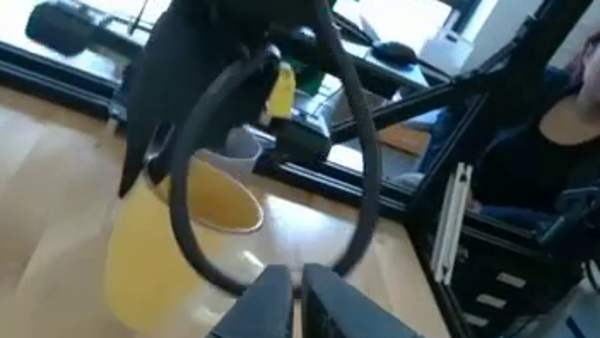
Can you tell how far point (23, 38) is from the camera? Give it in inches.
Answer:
The depth is 26.6 inches.
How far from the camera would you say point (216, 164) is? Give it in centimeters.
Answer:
It's roughly 48.8 centimeters from the lens.
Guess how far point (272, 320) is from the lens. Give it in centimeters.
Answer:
It's about 7.8 centimeters away.
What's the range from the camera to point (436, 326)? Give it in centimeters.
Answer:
I'd say 60.0 centimeters.
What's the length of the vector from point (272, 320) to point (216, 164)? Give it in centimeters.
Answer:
Somewhere around 41.7 centimeters.
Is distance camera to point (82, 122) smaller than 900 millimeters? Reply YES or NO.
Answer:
YES
